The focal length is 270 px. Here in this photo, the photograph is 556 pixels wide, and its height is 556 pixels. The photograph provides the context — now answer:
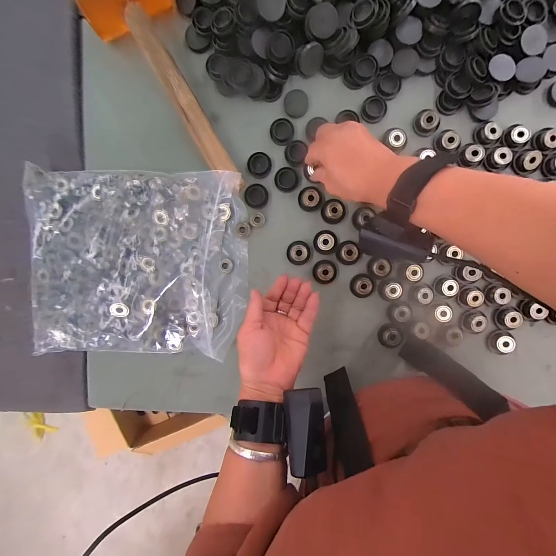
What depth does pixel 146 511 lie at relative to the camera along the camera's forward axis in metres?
1.383

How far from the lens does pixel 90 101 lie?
1.180ft

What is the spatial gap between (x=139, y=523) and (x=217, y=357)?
1.686m

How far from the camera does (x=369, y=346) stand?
0.370 m

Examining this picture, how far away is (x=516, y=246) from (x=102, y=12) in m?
0.494

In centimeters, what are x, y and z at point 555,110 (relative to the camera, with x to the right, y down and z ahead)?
(35.3, -21.3, 33.9)

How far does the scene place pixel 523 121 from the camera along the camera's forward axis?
0.347 m

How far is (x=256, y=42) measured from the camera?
0.331 meters

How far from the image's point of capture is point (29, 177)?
341 millimetres

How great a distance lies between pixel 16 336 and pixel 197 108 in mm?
449

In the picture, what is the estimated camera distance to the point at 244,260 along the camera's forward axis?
368 mm

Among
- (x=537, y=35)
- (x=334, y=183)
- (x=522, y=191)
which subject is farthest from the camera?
(x=537, y=35)

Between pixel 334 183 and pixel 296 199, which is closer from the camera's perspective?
pixel 334 183

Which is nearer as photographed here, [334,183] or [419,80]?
[334,183]

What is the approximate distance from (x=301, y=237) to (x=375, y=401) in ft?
0.699

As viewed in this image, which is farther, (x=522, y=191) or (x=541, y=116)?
(x=541, y=116)

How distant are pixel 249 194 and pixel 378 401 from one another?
11.41 inches

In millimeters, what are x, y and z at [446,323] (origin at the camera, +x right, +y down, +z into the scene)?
(223, 61, 353)

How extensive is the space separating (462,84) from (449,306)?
0.277 m

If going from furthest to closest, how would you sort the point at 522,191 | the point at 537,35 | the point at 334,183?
the point at 537,35 → the point at 334,183 → the point at 522,191

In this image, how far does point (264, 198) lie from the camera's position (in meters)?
0.357

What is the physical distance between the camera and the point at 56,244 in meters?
0.337

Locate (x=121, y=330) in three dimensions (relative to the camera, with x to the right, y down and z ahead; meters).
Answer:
(-0.191, 0.063, 0.325)
